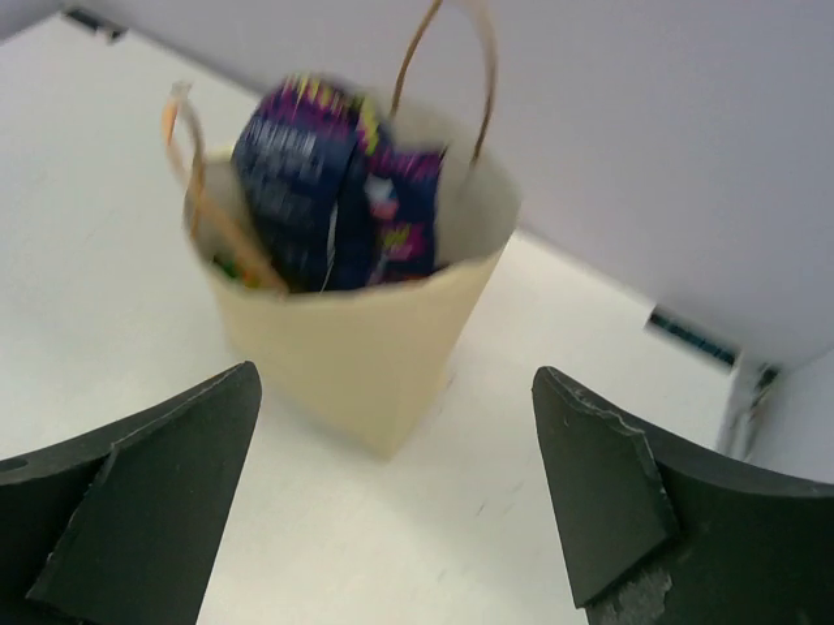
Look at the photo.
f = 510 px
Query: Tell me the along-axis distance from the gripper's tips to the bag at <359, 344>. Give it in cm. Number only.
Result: 11.0
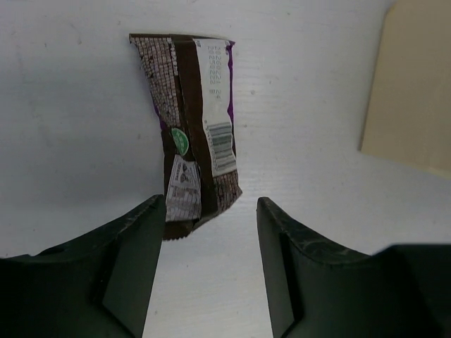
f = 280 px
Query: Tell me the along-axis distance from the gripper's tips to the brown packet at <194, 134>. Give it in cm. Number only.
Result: 3.5
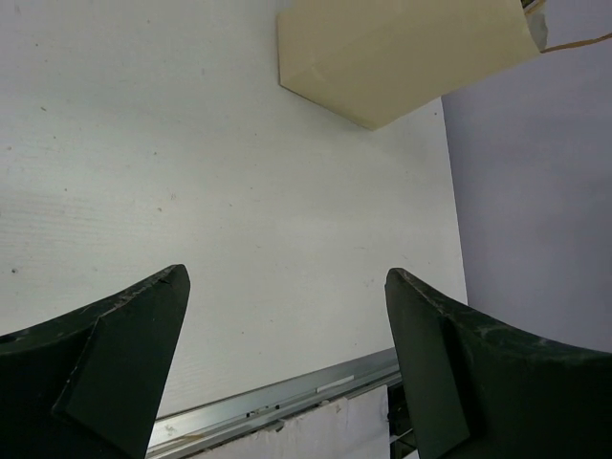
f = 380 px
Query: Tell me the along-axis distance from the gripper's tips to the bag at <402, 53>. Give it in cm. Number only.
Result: 33.9
